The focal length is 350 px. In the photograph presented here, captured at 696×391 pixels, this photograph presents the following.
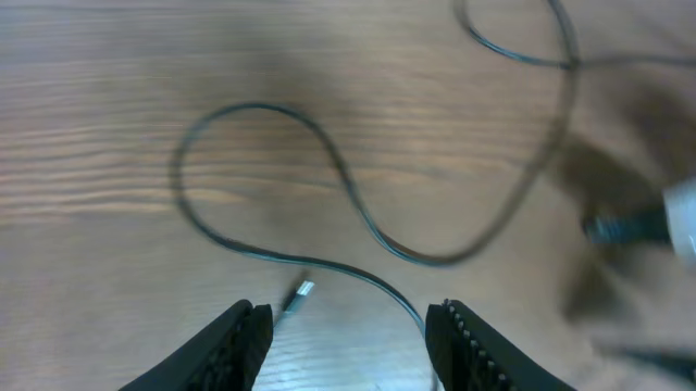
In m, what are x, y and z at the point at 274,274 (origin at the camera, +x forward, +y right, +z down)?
(0.292, -0.063, 0.065)

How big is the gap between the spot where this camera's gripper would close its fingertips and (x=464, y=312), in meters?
0.031

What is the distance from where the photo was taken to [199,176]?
0.301 m

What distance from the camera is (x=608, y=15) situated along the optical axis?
15.11 inches

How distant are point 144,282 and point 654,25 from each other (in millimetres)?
574

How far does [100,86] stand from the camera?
308mm

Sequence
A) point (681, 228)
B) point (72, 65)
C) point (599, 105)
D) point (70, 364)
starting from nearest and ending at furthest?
point (681, 228) → point (70, 364) → point (72, 65) → point (599, 105)

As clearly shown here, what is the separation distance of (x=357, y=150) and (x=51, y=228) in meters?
0.258

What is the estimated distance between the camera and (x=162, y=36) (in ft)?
1.062

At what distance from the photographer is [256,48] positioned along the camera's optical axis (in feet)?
1.087

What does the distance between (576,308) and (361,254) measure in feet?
0.659

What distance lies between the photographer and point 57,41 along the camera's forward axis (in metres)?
0.312

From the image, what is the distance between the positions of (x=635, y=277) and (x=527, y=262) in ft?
0.352

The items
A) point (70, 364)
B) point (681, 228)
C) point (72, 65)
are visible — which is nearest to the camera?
point (681, 228)

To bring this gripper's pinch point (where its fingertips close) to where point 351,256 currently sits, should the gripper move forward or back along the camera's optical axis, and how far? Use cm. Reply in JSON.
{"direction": "forward", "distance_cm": 20.6}

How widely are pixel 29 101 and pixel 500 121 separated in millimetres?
423

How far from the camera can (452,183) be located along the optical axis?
325 millimetres

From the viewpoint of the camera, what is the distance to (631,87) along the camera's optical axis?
368mm

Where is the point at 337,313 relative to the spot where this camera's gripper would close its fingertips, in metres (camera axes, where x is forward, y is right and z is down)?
(0.196, -0.010, 0.063)

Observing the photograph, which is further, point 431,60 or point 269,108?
point 431,60

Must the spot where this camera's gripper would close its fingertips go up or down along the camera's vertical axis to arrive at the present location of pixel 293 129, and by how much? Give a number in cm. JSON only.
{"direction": "up", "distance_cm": 9.3}

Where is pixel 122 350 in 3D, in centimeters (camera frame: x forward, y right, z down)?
(26.9, -17.6, 11.9)

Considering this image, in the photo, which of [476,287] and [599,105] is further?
[599,105]

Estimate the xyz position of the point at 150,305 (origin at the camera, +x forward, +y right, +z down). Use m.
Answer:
(0.277, -0.158, 0.087)

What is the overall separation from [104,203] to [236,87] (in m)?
0.148

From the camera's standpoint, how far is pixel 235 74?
32.4 cm

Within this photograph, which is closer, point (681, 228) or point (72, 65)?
point (681, 228)
